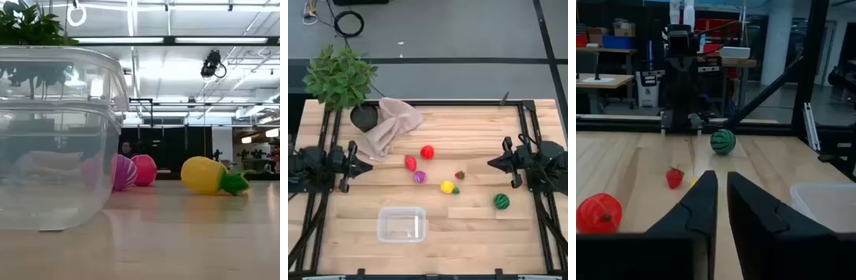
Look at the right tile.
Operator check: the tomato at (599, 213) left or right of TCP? Left
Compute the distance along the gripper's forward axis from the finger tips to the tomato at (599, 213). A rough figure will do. About 17 cm
